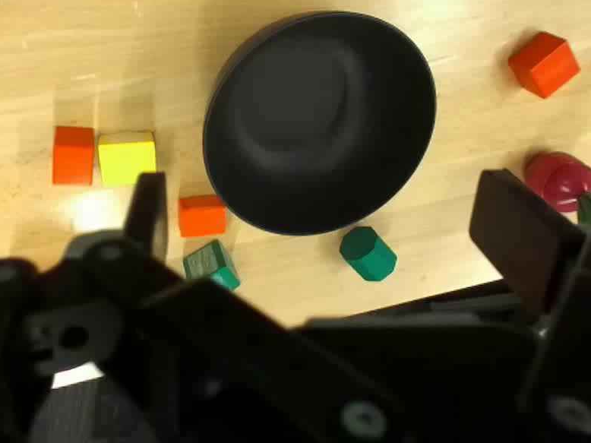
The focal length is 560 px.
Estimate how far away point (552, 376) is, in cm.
7.2
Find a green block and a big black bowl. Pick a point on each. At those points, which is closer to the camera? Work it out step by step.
Green block: at (368, 255), depth: about 49.5 cm
Big black bowl: at (321, 107), depth: about 44.5 cm
Comparison: 44.5 < 49.5
Closer to the camera: big black bowl
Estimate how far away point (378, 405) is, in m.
0.07
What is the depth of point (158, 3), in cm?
38.5
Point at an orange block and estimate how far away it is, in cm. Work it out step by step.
Position in the image: (544, 65)
Edge pixels: (528, 43), (561, 85)
Size in the image = sqrt((561 - 528)^2 + (85 - 43)^2) = 53 px
Real size: about 4.4 cm
Distance from the camera = focal length * real size / size in the image = 560 * 4.4 / 53 = 46.5 cm
